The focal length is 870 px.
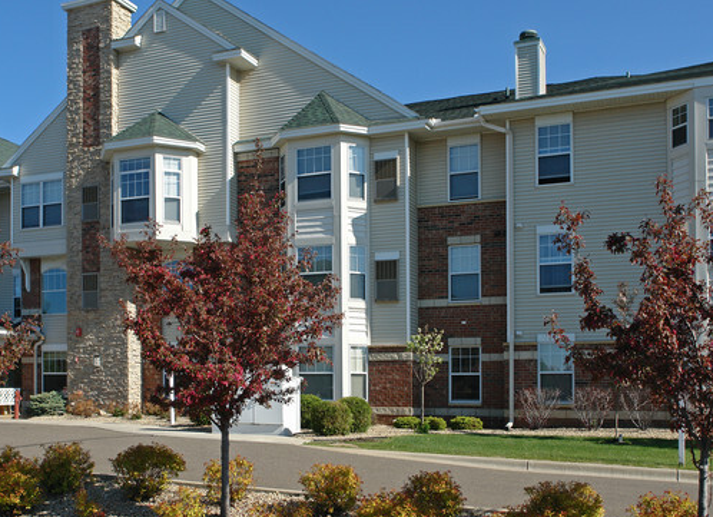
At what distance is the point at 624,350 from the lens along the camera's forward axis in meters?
9.19

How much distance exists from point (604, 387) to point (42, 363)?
60.6ft

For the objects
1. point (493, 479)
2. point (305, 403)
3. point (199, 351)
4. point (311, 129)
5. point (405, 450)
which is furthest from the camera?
point (311, 129)

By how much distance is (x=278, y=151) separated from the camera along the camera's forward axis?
86.3 feet

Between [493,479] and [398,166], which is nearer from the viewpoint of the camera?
[493,479]

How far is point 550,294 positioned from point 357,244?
220 inches

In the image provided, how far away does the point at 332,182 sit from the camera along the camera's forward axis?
81.7 feet

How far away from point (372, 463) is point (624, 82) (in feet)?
43.6

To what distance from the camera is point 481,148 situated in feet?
82.5

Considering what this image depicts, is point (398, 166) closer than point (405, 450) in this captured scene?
No

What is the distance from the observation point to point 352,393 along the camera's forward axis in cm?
2461

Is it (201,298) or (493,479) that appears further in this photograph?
(493,479)

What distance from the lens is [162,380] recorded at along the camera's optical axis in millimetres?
27100

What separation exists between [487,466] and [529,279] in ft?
31.6

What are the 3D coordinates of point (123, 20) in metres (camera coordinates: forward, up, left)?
(28.72, 7.98, 7.82)

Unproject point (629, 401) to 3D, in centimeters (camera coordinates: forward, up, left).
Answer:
(2195, -356, -678)

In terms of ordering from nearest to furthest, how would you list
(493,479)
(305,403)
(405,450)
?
(493,479) < (405,450) < (305,403)

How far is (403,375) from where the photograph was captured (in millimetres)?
24644

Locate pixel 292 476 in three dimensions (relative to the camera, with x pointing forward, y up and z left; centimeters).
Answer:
(1365, -340, 100)

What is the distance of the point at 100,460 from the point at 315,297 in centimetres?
653

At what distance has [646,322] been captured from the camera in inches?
351

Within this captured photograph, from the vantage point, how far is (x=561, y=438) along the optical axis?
19.7 meters

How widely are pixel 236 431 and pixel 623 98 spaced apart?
510 inches
